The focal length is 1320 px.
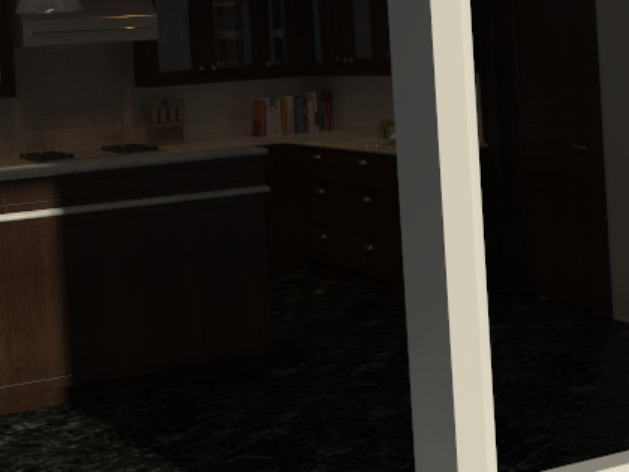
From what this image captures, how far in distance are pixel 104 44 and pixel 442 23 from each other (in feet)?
24.0

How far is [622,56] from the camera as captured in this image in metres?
6.88

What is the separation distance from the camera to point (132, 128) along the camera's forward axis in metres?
9.54

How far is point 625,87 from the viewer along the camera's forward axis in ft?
22.6

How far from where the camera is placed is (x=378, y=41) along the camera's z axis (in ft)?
28.3

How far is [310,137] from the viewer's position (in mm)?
9465

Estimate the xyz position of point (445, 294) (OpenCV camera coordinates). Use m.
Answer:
(0.24, 0.10, 2.42)

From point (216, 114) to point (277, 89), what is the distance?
0.53m

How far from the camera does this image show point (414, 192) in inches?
97.4

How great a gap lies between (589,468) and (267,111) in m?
7.26

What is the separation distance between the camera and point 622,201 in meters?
7.05

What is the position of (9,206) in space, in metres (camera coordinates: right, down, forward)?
(-1.36, -0.14, 5.91)

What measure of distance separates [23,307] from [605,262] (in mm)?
3128

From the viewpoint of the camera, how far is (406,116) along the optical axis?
2464 mm

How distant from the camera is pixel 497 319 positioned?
24.3 feet

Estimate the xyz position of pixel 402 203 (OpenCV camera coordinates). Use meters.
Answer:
(0.17, -0.06, 2.52)
